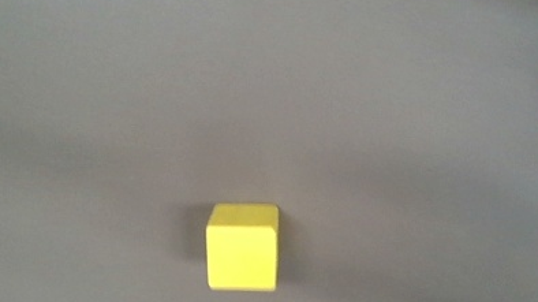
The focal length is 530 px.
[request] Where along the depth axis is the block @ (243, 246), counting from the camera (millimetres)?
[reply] About 372 mm.
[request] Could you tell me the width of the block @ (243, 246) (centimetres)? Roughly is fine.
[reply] About 5 cm.
